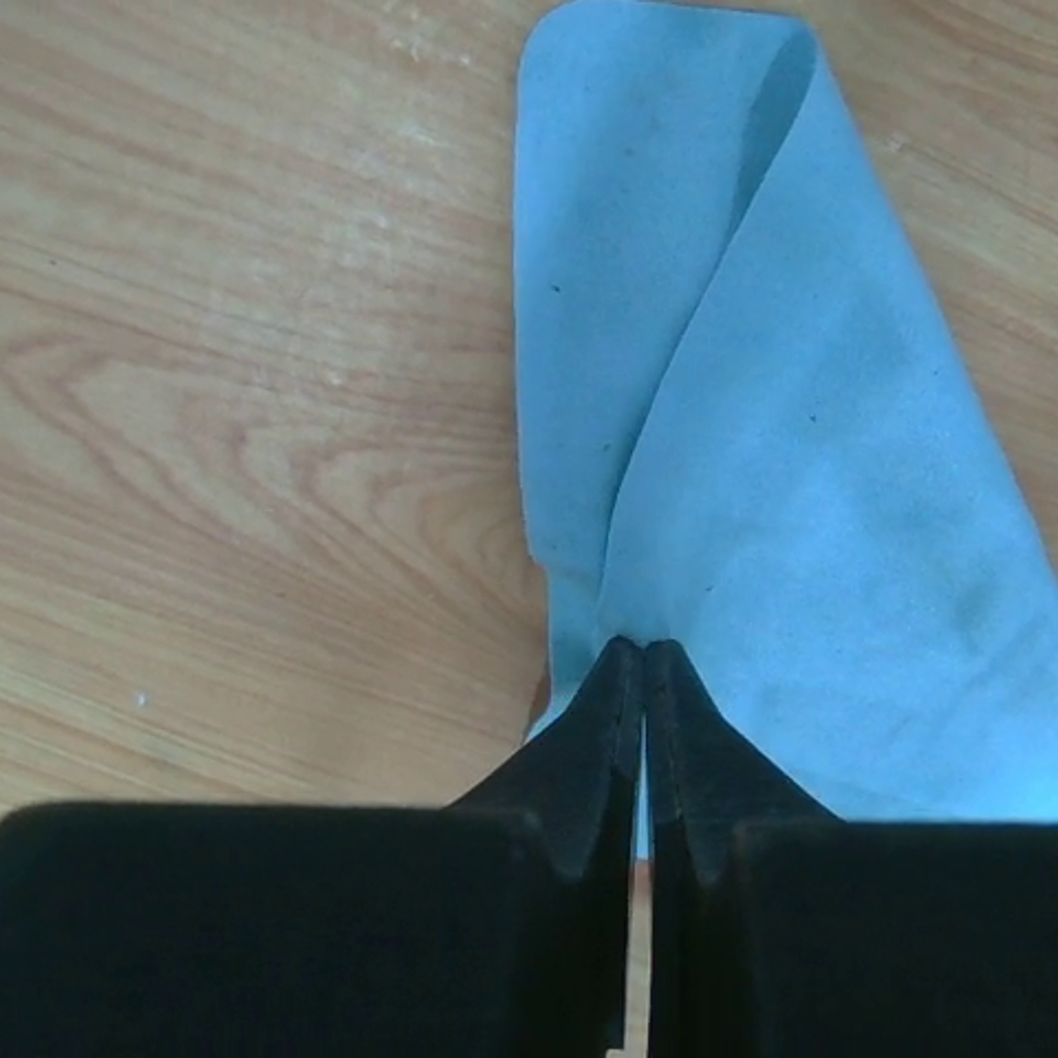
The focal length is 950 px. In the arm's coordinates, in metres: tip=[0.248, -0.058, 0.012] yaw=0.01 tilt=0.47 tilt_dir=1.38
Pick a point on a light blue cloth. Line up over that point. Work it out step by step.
Light blue cloth: at (781, 519)
Where the gripper would land: (645, 642)
Offset right in the image ≈ 0.020 m
Offset up in the image ≈ 0.022 m
Image right, in the arm's axes = (cos(yaw), sin(yaw)) = (cos(0.01), sin(0.01)) = (1.000, 0.010)
Image up, in the arm's axes = (-sin(yaw), cos(yaw)) = (-0.010, 1.000)
Move = offset right × image right + offset up × image up = 0.020 × (1.000, 0.010) + 0.022 × (-0.010, 1.000) = (0.020, 0.022) m
Goal = tip + move = (0.248, -0.058) + (0.020, 0.022) = (0.268, -0.036) m
Length of the move = √(0.020² + 0.022²) = 0.030 m
Already lined up (within 0.02 m)? 0.030 ≥ 0.02, so no
